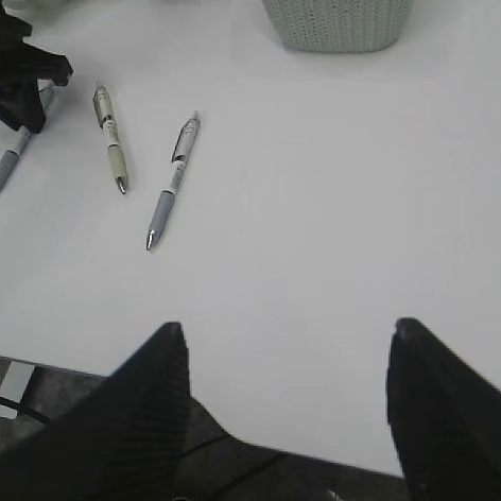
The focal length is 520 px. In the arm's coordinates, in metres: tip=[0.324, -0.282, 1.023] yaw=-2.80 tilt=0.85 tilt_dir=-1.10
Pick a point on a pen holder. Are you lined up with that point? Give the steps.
Pen holder: pixel (312, 22)
Where the gripper would land if it went straight down: (335, 412)
Gap right in the image ≈ -0.002 m
Gap up in the image ≈ 0.339 m
Image right, in the arm's axes = (cos(yaw), sin(yaw)) = (cos(-2.80), sin(-2.80)) = (-0.942, -0.335)
Image up, in the arm's axes = (-sin(yaw), cos(yaw)) = (0.335, -0.942)
Move = gap right · image right + gap up · image up = -0.002 · (-0.942, -0.335) + 0.339 · (0.335, -0.942) = (0.115, -0.319) m
Goal = tip + move = (0.324, -0.282) + (0.115, -0.319) = (0.439, -0.601) m
Distance to move = √(0.115² + (-0.319)²) = 0.339 m
Lined up (within 0.02 m)? 0.339 ≥ 0.02, so no
